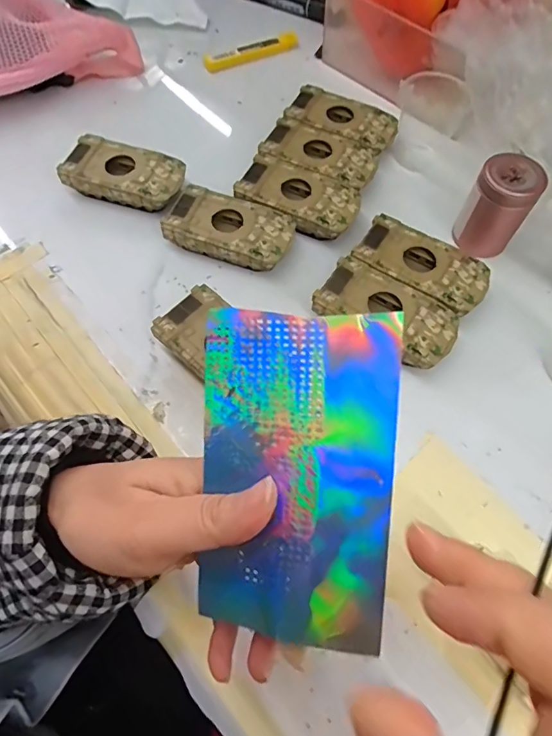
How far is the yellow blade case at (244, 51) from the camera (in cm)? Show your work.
Edges: (204, 66), (298, 38)
True size ≈ 10.2 cm
Size in the image = √((298 − 204)² + (66 − 38)²) = 98 px
Focal length ≈ 460 px
Depth = focal length × true size / size in the image = 460 × 10.2 / 98 = 47.9 cm
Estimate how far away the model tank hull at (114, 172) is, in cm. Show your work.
Edges: (64, 159), (180, 190)
True size ≈ 10.1 cm
Size in the image = √((180 − 64)² + (190 − 159)²) = 120 px
Depth = focal length × true size / size in the image = 460 × 10.1 / 120 = 38.7 cm
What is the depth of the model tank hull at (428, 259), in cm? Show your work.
Edges: (368, 231), (484, 296)
True size ≈ 10.0 cm
Size in the image = √((484 − 368)² + (296 − 231)²) = 133 px
Depth = focal length × true size / size in the image = 460 × 10.0 / 133 = 34.6 cm
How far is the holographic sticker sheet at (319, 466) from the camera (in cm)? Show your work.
Edges: (303, 317), (286, 644)
True size ≈ 12.7 cm
Size in the image = √((303 − 286)² + (644 − 317)²) = 327 px
Depth = focal length × true size / size in the image = 460 × 12.7 / 327 = 17.9 cm
